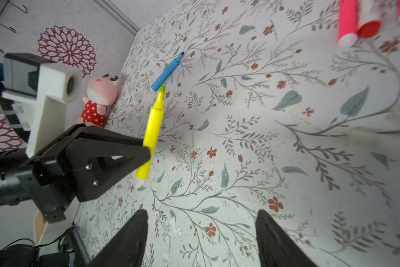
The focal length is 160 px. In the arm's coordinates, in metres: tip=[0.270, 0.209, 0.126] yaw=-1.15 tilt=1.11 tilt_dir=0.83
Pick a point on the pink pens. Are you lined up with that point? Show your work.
Pink pens: at (347, 15)
Where the gripper would land, going straight down: (264, 219)
Offset right in the image ≈ 0.133 m
Offset up in the image ≈ 0.180 m
Image right, in the arm's axes = (cos(yaw), sin(yaw)) = (cos(-1.15), sin(-1.15)) = (0.408, -0.913)
Image up, in the arm's axes = (-sin(yaw), cos(yaw)) = (0.913, 0.408)
Move = offset right · image right + offset up · image up = 0.133 · (0.408, -0.913) + 0.180 · (0.913, 0.408) = (0.219, -0.048) m
Target = tip + move = (0.270, 0.209) + (0.219, -0.048) = (0.489, 0.161) m
Length of the move = √(0.219² + (-0.048)²) = 0.224 m
Lined up (within 0.02 m)? 0.224 ≥ 0.02, so no
